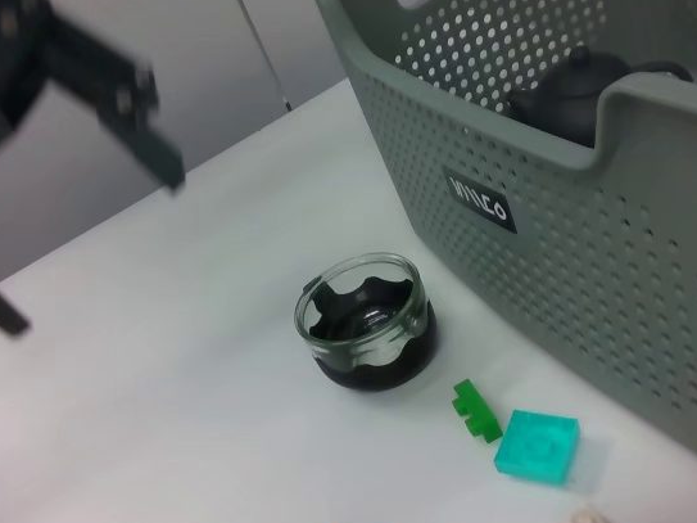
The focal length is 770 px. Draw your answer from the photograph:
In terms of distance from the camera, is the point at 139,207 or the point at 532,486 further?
the point at 139,207

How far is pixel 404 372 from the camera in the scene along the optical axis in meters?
0.428

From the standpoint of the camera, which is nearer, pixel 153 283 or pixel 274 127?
pixel 153 283

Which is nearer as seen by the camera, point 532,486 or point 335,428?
point 532,486

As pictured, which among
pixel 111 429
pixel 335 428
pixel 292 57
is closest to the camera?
pixel 335 428

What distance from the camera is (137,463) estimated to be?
473mm

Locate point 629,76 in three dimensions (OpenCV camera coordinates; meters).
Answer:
(0.080, -0.053, 0.225)

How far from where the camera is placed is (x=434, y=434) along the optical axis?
1.328 feet

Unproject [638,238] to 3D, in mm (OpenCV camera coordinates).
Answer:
(101, -8, 272)

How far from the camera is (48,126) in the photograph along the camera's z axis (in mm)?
805

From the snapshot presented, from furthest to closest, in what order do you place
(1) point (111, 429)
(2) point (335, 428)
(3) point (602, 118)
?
(1) point (111, 429) → (2) point (335, 428) → (3) point (602, 118)

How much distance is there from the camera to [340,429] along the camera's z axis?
0.432 meters

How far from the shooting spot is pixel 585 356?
366 millimetres

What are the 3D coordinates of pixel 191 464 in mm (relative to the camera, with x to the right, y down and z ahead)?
(-92, 119, 455)

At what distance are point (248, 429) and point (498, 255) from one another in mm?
184

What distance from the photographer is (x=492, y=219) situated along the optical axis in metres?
0.366

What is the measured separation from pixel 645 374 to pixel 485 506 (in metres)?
0.097

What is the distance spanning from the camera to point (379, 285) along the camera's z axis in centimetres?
46.6

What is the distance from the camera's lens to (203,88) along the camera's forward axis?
2.783 ft

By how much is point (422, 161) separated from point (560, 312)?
10.9 centimetres

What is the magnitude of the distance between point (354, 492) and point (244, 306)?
0.638 feet

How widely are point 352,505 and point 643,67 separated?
0.336 meters

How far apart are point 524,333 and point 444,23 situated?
0.716 ft
